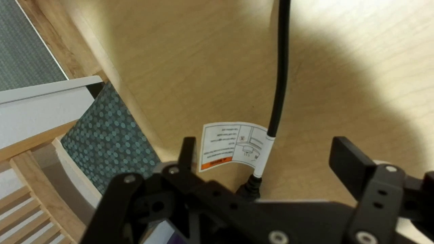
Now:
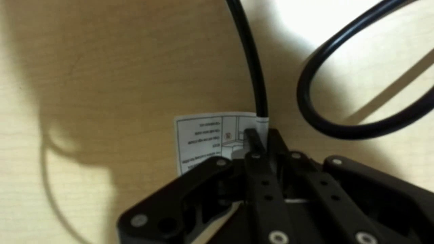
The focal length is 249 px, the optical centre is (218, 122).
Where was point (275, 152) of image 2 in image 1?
on the gripper
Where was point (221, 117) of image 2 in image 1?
moved
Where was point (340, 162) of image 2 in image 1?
on the gripper
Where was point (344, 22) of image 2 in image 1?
out of view
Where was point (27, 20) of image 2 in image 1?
[246, 50]
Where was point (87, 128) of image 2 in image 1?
[319, 120]
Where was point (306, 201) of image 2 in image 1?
on the gripper
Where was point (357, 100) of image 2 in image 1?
out of view
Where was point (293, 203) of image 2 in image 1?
on the gripper
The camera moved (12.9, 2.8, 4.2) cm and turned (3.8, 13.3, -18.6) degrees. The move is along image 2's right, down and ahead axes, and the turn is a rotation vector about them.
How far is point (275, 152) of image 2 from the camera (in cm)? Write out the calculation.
In image 1: it moves with the camera, so can't triangulate
Depth by eye ≈ 14.4 cm
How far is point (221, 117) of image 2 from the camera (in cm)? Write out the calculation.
In image 1: it moved, so can't triangulate
Depth by eye ≈ 17.1 cm
